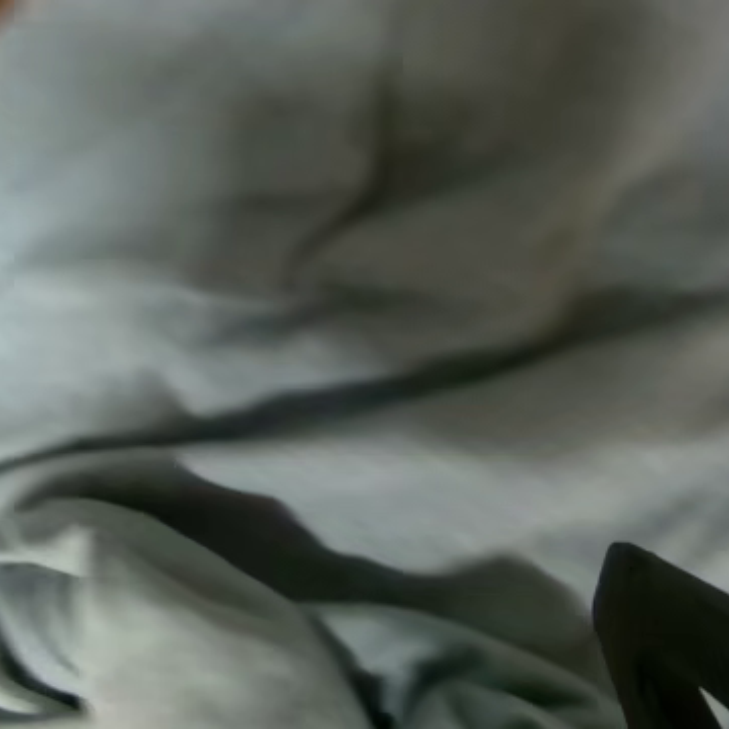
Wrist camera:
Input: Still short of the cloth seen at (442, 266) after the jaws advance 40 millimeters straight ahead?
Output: Yes
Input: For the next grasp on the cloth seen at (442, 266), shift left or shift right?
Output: Right
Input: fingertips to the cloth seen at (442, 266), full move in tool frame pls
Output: Right: 45 millimeters, up: 22 millimeters, forward: 96 millimeters
